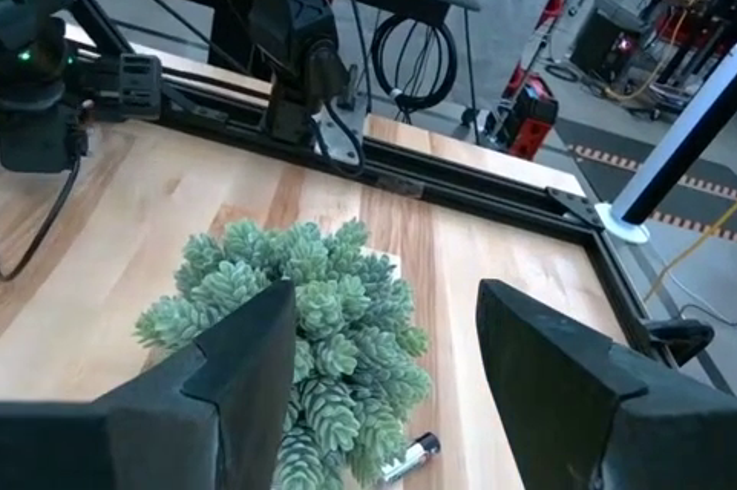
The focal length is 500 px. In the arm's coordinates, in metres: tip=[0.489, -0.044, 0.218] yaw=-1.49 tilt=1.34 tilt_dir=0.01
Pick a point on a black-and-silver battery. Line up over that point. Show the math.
Black-and-silver battery: at (425, 447)
Spot straight below the gripper: below the picture
Offset right in the picture: about 0.103 m
Offset up in the picture: about 0.098 m
Picture right, in the arm's axes = (cos(yaw), sin(yaw)) = (cos(-1.49), sin(-1.49)) = (0.081, -0.997)
Picture up, in the arm's axes = (-sin(yaw), cos(yaw)) = (0.997, 0.081)
Move = offset right * picture right + offset up * picture up = 0.103 * (0.081, -0.997) + 0.098 * (0.997, 0.081) = (0.106, -0.095) m
Goal = tip + move = (0.489, -0.044) + (0.106, -0.095) = (0.595, -0.139) m
Distance to move = sqrt(0.106^2 + (-0.095)^2) = 0.142 m
Already lined up (within 0.02 m)? 0.142 >= 0.02, so no
